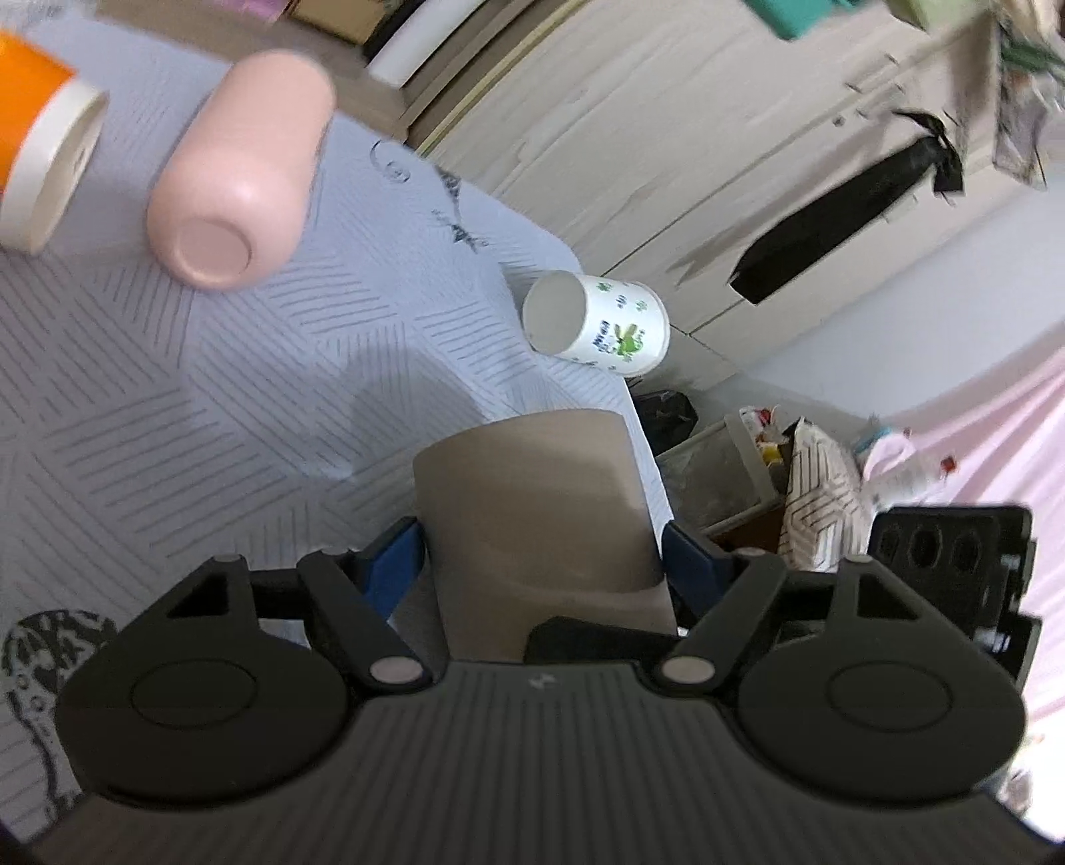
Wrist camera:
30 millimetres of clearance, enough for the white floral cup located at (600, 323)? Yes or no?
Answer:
no
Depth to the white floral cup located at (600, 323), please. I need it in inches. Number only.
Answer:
11.3
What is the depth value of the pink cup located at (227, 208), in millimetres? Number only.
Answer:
120
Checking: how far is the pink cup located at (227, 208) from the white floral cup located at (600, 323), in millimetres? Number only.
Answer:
212
